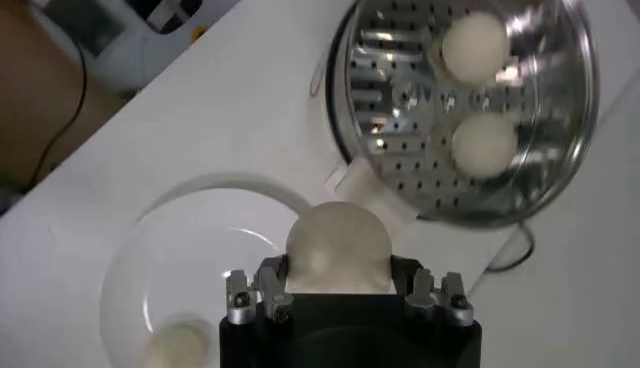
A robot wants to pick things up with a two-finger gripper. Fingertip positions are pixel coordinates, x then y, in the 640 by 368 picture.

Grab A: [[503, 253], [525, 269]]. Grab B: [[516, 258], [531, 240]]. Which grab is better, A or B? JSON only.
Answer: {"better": "A", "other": "too_narrow"}

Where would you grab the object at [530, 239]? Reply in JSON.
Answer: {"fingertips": [[513, 247], [521, 267]]}

